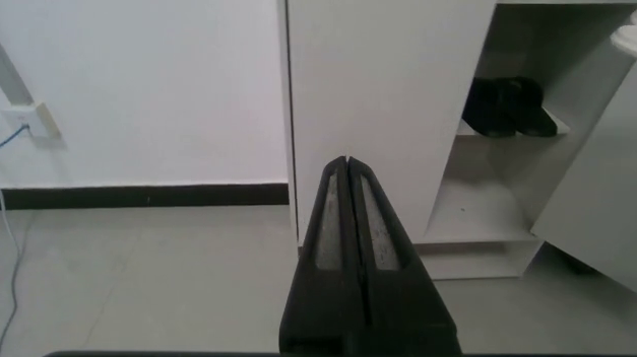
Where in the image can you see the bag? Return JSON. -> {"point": null}
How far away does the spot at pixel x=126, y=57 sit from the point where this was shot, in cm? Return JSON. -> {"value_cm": 69.6}
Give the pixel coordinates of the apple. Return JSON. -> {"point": null}
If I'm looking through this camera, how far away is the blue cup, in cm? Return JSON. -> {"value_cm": null}
